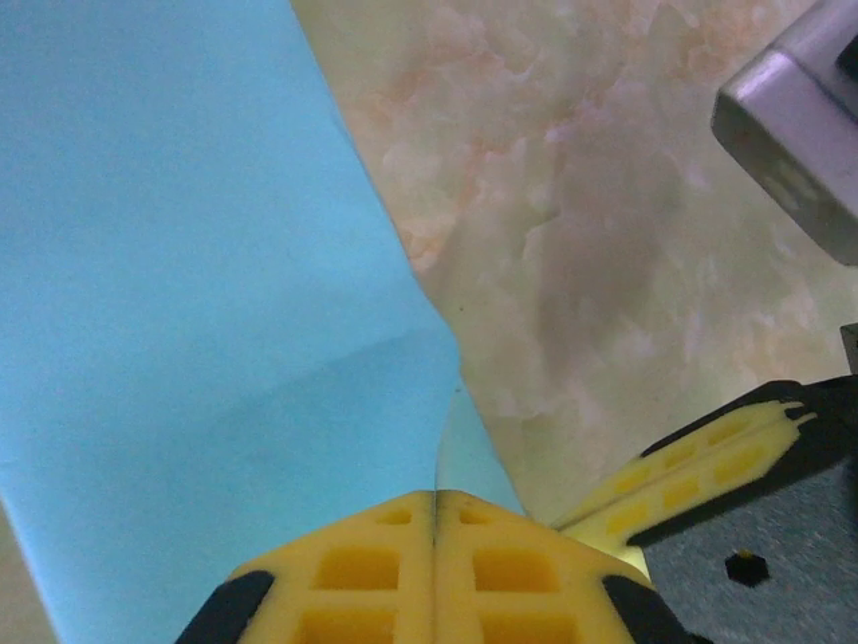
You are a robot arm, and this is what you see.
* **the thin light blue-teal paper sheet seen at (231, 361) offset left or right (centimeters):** left: 4.6
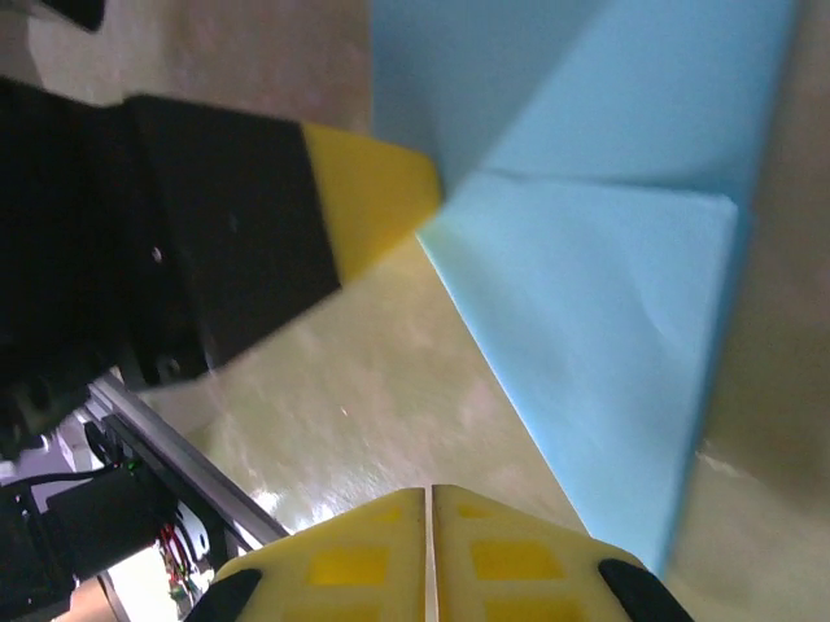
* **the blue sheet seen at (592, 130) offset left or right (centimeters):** right: 3.4
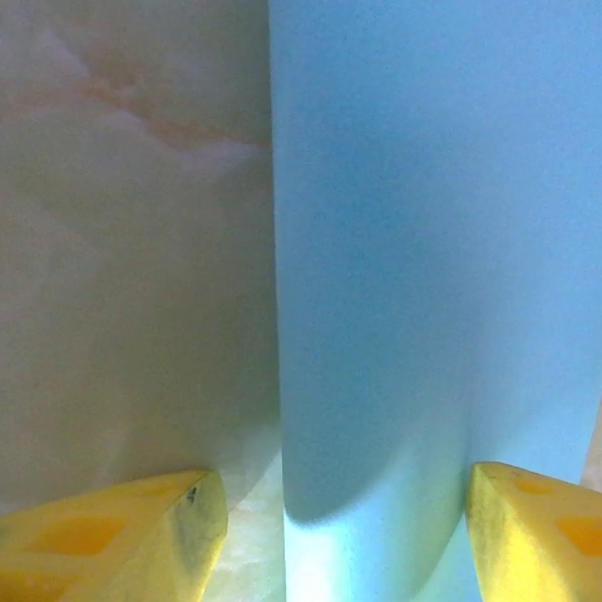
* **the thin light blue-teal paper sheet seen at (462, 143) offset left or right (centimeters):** right: 2.0
